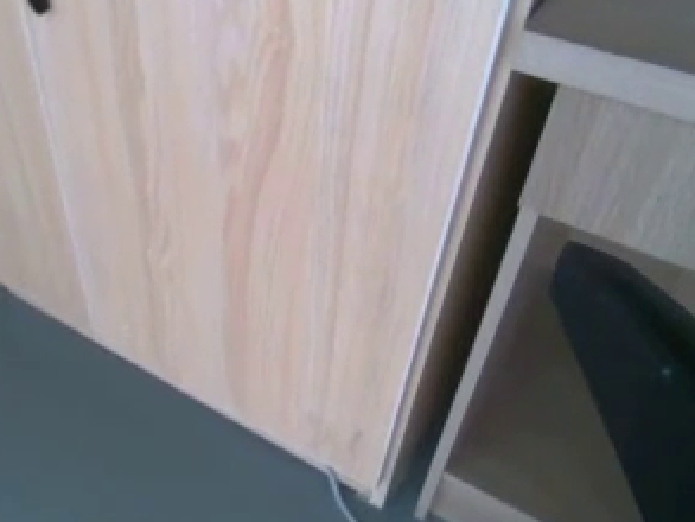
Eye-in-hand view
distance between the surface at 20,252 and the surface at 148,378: 25.2 cm
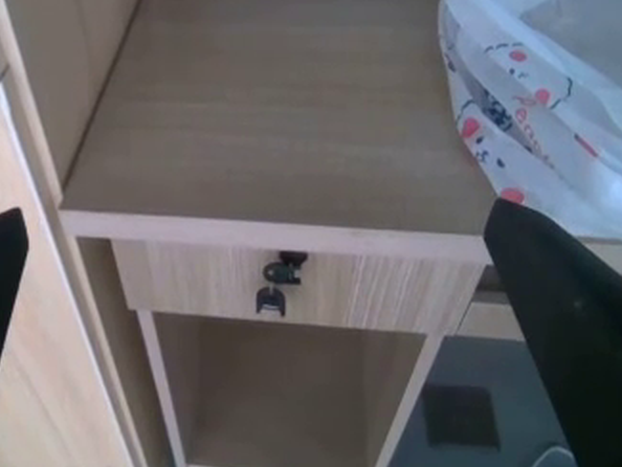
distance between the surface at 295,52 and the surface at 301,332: 55.0 cm
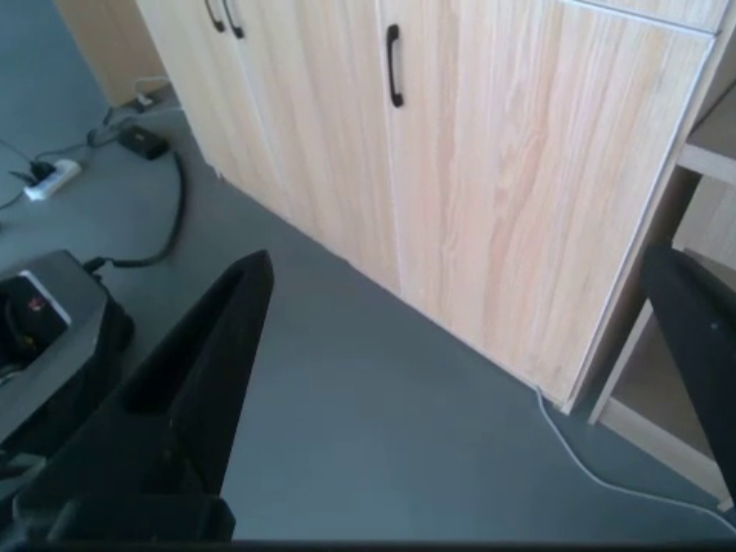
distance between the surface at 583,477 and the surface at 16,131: 211.7 cm
